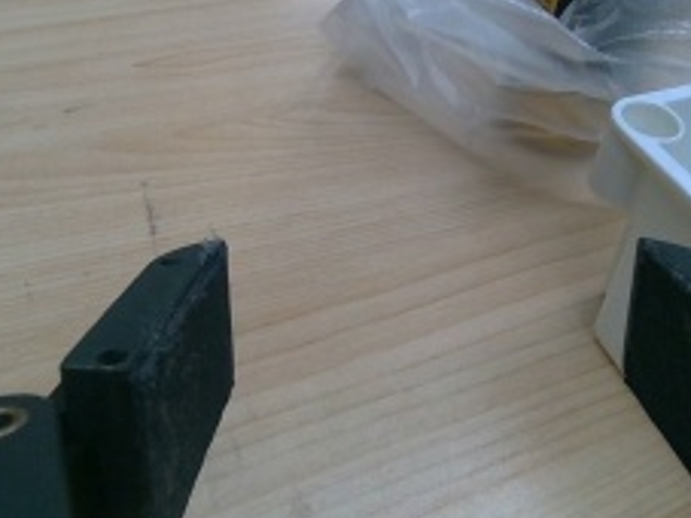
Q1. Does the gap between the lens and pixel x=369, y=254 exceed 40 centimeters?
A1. no

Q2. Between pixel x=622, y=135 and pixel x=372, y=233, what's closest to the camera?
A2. pixel x=622, y=135

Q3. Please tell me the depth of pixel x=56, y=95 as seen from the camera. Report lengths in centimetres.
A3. approx. 29.0 centimeters

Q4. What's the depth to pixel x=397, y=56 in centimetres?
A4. approx. 25.7 centimeters

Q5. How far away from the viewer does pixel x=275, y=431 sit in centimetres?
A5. approx. 19.5 centimeters

